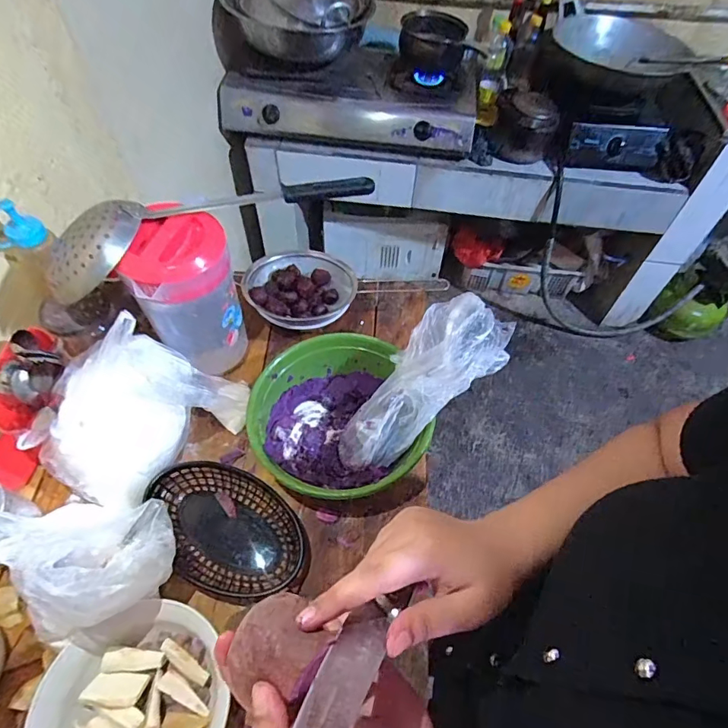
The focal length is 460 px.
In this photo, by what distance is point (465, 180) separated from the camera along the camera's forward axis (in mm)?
1341

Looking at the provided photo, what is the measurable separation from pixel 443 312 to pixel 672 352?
1585 mm

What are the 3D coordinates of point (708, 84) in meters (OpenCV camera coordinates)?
(1.017, -0.821, 1.351)

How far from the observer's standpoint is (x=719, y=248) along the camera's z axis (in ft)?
5.255

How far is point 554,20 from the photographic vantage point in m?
1.402

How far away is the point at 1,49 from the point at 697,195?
1.646 meters

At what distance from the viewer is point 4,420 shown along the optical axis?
58.7cm

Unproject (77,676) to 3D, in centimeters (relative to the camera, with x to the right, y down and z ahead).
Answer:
(-30.3, 33.2, 49.3)

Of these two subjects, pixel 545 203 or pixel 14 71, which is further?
pixel 545 203

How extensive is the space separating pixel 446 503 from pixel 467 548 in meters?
1.128

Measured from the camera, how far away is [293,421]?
0.650 metres

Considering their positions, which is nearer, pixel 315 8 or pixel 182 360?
pixel 182 360

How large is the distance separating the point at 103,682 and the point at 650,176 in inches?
66.48

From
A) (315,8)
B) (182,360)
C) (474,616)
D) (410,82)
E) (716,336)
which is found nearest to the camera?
(474,616)

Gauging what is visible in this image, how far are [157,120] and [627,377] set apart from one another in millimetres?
1717

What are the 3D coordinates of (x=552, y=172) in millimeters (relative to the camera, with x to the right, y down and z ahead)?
(552, -557, 1351)

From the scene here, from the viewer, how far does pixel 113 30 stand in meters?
1.199

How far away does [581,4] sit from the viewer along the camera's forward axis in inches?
56.62

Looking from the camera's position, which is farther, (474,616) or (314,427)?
(314,427)

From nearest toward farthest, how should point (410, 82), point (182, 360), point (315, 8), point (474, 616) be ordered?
point (474, 616) < point (182, 360) < point (315, 8) < point (410, 82)

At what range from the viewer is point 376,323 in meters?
0.799

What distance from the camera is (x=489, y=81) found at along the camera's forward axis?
1.393m

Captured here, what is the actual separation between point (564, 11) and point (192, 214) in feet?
4.726
